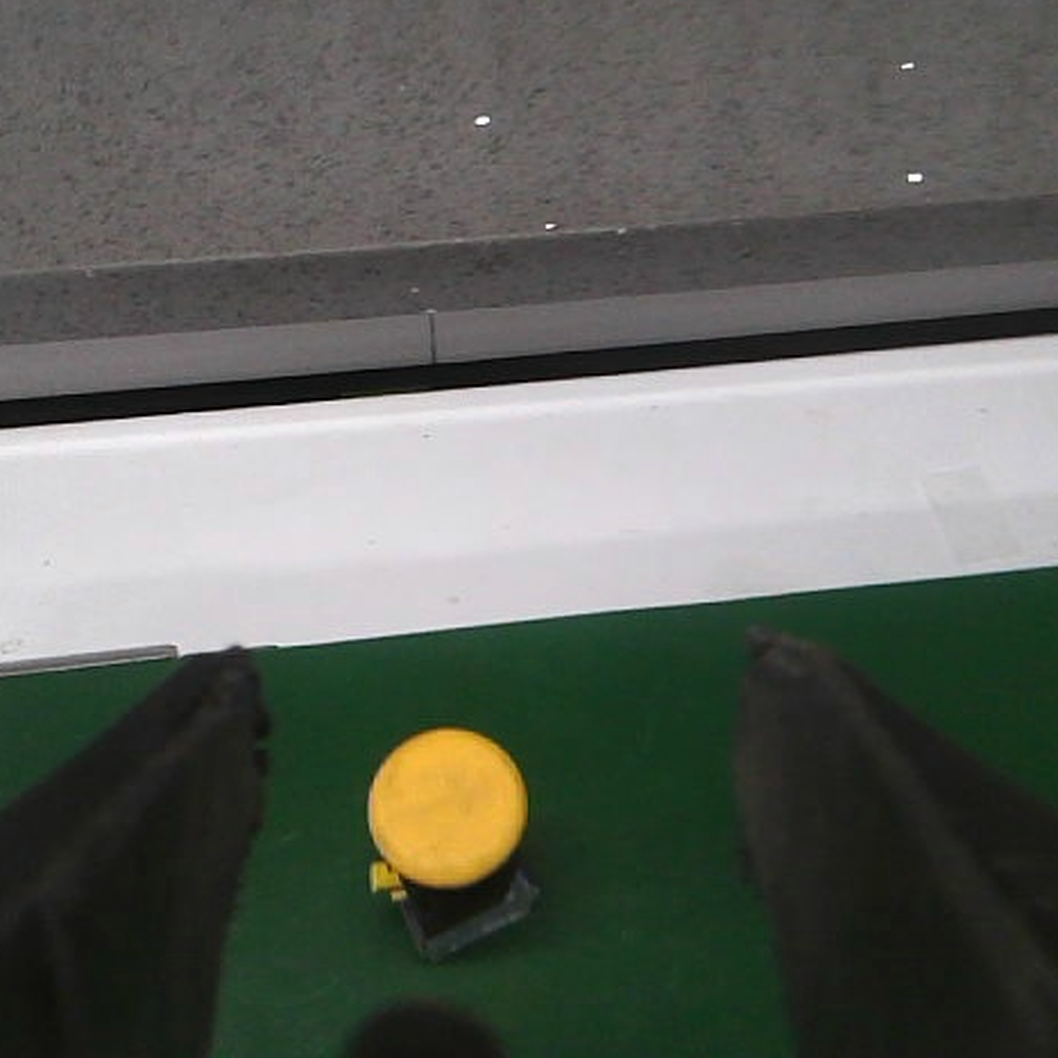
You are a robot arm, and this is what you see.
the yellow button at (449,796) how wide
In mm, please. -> 41
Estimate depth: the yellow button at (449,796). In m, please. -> 0.291
